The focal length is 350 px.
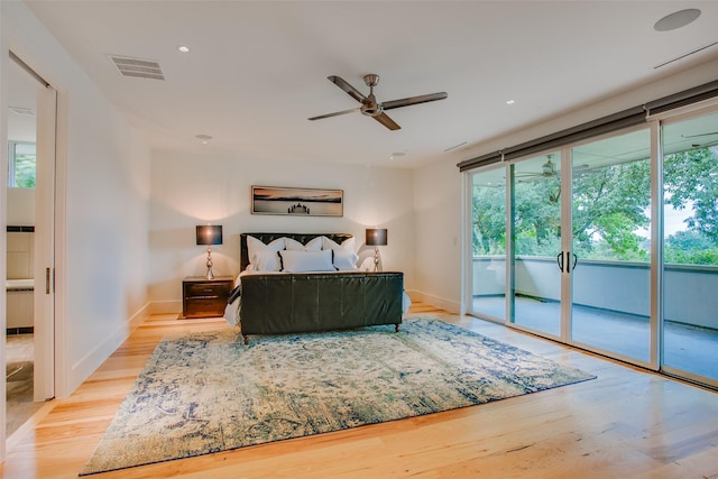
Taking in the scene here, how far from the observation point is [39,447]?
1976 mm

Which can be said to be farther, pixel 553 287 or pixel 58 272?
pixel 553 287

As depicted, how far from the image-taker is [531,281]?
450 centimetres

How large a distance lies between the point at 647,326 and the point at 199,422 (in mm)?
3841

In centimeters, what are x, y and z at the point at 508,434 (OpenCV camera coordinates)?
(91, 118, 213)

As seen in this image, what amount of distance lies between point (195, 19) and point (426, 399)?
2998mm

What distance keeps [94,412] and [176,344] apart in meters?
1.50

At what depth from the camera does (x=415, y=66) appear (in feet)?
9.34

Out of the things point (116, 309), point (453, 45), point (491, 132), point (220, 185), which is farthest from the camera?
point (220, 185)

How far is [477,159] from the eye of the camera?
16.9 feet

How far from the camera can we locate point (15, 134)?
473cm

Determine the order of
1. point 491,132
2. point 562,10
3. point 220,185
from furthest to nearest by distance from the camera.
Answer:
point 220,185 > point 491,132 > point 562,10

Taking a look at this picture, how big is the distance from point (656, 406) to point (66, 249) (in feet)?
14.5

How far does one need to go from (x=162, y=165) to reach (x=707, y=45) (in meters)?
6.36

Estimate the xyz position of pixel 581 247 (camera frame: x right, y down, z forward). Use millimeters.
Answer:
(2438, 86, 3859)

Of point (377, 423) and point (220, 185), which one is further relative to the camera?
point (220, 185)

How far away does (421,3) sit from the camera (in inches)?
82.0

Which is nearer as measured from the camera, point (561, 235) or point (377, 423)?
point (377, 423)

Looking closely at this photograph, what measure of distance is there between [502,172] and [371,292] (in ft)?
8.30

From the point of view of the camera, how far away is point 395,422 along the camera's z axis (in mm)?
2262

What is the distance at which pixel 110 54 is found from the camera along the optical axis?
266 centimetres

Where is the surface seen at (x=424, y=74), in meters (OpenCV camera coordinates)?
(0.55, -1.39, 2.98)

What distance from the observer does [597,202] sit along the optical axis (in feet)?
12.2
